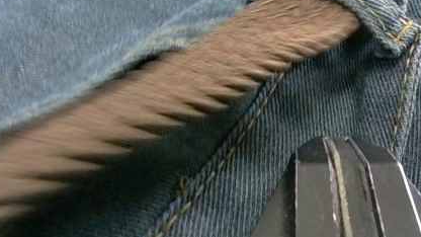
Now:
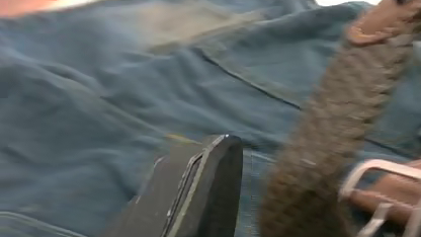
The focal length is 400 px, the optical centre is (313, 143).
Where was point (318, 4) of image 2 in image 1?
out of view
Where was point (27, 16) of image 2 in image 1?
out of view
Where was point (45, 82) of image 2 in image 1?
out of view
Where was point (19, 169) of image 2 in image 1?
out of view
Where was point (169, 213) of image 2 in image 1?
on the gripper
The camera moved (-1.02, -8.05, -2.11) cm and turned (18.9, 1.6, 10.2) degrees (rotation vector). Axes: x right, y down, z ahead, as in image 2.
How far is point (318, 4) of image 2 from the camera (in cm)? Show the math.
Same point in image 1: out of view, so can't triangulate
Depth ≈ 44.5 cm
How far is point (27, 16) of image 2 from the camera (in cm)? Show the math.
Same point in image 1: out of view, so can't triangulate
Depth ≈ 40.8 cm
